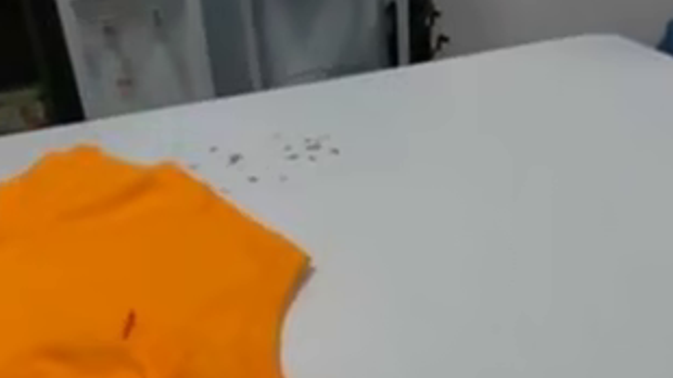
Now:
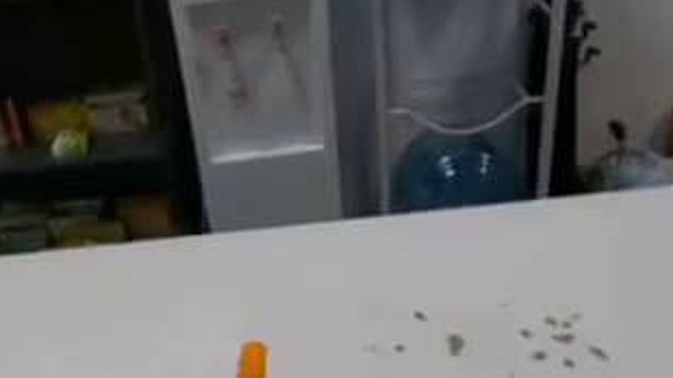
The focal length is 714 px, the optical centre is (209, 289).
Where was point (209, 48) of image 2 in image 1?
[95, 39]
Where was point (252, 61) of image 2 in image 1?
[136, 51]
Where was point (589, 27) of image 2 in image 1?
[435, 15]
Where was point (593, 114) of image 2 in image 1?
hidden
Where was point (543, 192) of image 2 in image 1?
hidden
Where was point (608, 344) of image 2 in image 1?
[345, 147]
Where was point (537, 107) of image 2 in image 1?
hidden
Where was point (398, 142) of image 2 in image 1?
hidden
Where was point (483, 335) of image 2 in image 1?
[257, 153]
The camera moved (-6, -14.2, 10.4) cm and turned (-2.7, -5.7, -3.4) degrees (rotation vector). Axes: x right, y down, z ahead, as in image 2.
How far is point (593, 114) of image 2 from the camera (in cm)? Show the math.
In image 1: hidden, so can't triangulate
Depth by eye ≈ 175.8 cm
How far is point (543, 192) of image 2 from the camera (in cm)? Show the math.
In image 1: hidden, so can't triangulate
Depth by eye ≈ 152.7 cm
